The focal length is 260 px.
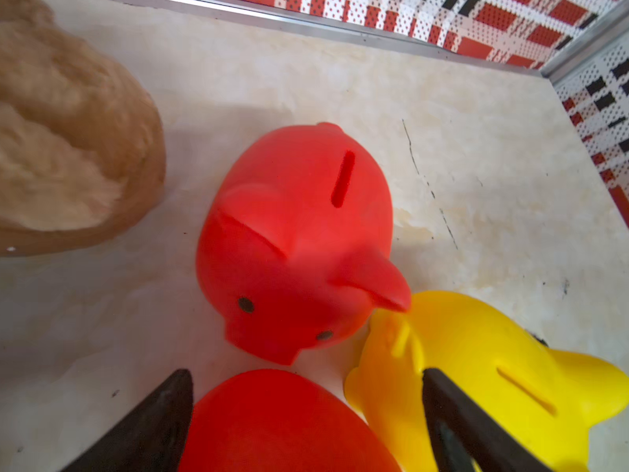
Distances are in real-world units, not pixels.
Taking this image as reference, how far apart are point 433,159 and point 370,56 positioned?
0.14 meters

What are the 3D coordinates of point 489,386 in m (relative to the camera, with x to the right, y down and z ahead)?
(0.081, 0.065, 0.126)

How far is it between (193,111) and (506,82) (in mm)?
467

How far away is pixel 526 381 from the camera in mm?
126

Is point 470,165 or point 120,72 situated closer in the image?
point 120,72

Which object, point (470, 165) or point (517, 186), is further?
point (517, 186)

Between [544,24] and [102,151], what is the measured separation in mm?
626

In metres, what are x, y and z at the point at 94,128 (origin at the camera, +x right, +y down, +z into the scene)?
(-0.079, -0.036, 0.092)

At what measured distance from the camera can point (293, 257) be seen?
10.1 cm

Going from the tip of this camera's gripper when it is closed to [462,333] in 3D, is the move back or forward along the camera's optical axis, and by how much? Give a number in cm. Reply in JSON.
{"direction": "forward", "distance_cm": 4.6}

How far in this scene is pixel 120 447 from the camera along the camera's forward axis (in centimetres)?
6.0

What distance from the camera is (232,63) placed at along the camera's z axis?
242 mm

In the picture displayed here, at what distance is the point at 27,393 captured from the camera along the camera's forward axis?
0.13 metres

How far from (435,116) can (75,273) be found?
14.70 inches

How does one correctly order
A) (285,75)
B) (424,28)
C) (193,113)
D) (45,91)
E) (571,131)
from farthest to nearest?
(571,131)
(424,28)
(285,75)
(193,113)
(45,91)

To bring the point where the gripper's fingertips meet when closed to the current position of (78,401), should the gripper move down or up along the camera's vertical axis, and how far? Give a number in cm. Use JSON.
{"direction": "down", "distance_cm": 3.3}

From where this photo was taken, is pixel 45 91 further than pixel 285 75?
No

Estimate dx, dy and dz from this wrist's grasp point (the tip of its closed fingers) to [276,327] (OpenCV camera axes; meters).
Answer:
(-0.013, -0.013, 0.016)

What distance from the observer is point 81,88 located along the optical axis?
0.09m

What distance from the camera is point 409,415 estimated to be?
0.14m

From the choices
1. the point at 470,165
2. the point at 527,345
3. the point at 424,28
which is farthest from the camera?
the point at 424,28

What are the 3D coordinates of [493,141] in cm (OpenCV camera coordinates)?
(23.5, -11.7, 35.7)

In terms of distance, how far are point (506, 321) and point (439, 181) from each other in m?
0.18

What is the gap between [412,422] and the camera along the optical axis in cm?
13.4

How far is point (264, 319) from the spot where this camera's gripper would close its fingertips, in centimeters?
2.9

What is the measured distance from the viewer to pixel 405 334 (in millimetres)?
142

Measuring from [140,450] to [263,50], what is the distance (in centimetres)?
29.5
